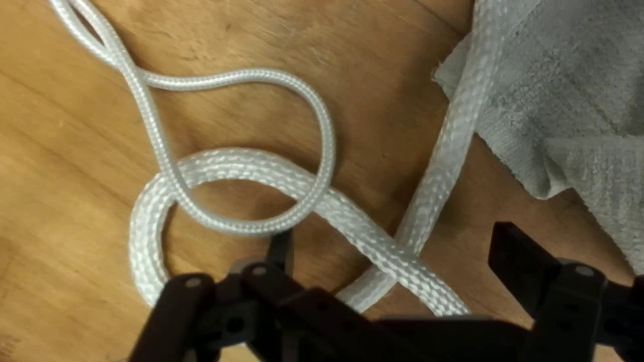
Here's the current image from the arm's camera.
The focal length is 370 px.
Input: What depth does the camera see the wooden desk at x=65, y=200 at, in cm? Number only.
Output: 17.0
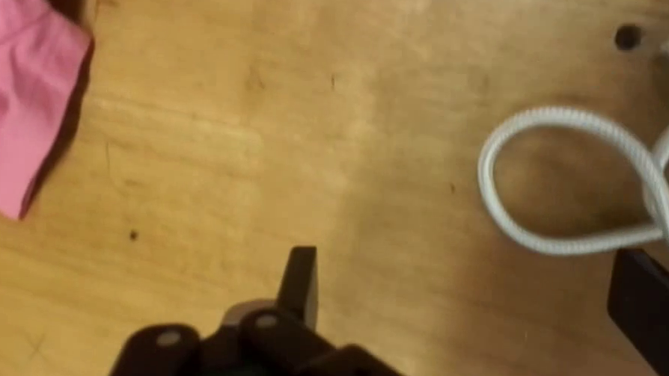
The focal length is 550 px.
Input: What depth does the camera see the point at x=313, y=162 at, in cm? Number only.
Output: 23.7
